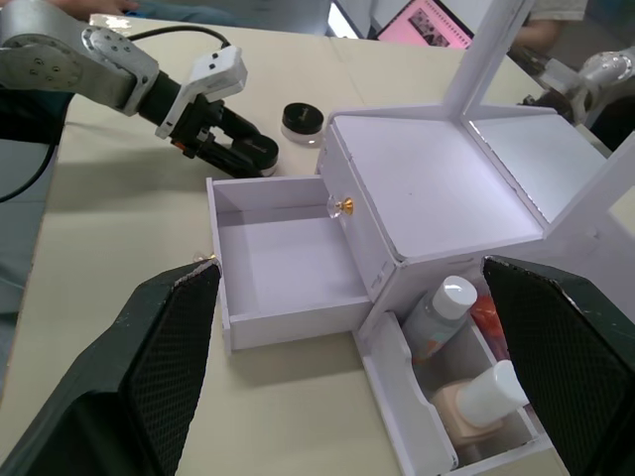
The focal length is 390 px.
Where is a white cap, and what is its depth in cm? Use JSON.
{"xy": [492, 396], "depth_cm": 21.5}
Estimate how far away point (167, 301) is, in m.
0.07
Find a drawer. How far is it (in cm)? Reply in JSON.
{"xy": [292, 287], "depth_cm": 36.3}
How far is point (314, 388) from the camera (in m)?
0.31
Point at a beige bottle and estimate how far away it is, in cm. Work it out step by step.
Pixel: (472, 407)
Opposite edges: (470, 381), (494, 432)
Size in pixels = √((494 - 470)² + (432 - 381)²) = 56 px
Physical size ≈ 3.2 cm
Depth = focal length · physical size / size in pixels = 390 · 3.2 / 56 = 22.3 cm
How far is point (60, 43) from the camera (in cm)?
31.2
